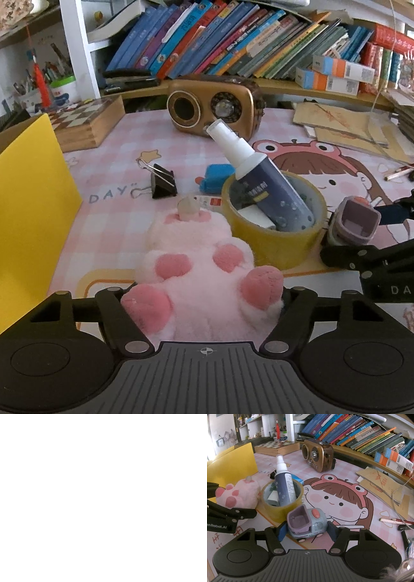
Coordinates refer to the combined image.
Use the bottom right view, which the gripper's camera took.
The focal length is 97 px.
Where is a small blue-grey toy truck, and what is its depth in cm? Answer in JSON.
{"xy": [307, 522], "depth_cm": 11.3}
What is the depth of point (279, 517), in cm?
16.1
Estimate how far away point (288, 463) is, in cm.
35.2
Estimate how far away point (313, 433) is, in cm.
45.7
